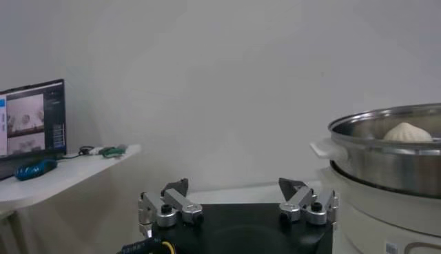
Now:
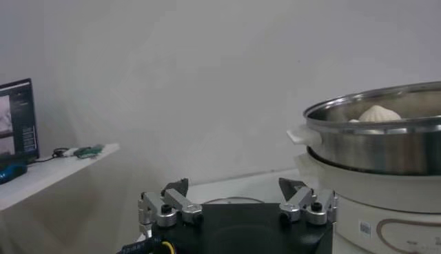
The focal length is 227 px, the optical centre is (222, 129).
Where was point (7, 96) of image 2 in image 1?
[41, 95]
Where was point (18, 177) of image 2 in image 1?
[50, 171]
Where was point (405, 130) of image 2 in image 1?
[438, 152]
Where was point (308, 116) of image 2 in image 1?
[332, 129]
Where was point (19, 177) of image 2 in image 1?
[50, 171]
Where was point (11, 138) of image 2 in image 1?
[42, 134]
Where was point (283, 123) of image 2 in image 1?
[304, 134]
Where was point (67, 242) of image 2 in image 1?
[84, 237]
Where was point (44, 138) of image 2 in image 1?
[71, 135]
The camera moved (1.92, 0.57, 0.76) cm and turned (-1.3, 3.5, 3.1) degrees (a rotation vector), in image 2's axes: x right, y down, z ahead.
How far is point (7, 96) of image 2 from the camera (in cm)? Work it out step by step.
Match in image 1: (41, 95)
Lens distortion: small
Without the rotation = (41, 95) rotated by (1.3, -3.5, -3.1) degrees = (15, 99)
Disparity in x = 15 - 7 = 8 px, too small to triangulate
Depth ≈ 68.7 cm
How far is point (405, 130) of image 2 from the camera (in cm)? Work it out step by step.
Match in image 1: (438, 152)
Lens distortion: small
Without the rotation = (438, 152) rotated by (1.3, -3.5, -3.1) degrees = (413, 135)
Disparity in x = 413 - 405 = 8 px, too small to triangulate
Depth ≈ 27.1 cm
